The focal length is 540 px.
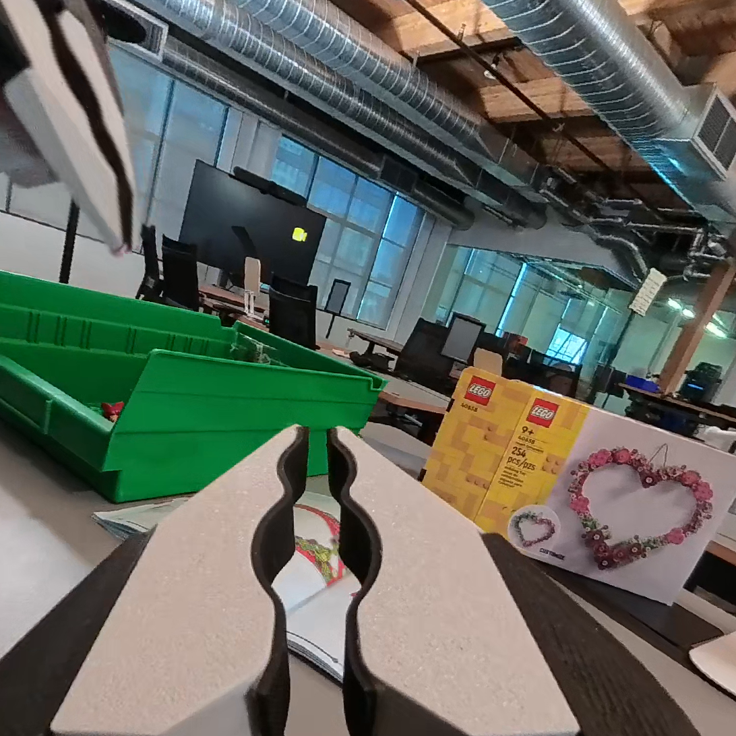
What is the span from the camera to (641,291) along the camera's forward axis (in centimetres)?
465.6

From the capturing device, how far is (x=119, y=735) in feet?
0.176

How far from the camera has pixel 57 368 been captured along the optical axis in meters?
0.455

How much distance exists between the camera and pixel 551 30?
3.439 m

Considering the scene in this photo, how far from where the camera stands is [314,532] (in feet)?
1.066

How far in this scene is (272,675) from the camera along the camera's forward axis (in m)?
0.064

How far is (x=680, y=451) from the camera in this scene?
0.462 meters

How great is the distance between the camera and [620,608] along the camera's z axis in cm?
42.8

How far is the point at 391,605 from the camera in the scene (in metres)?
0.076
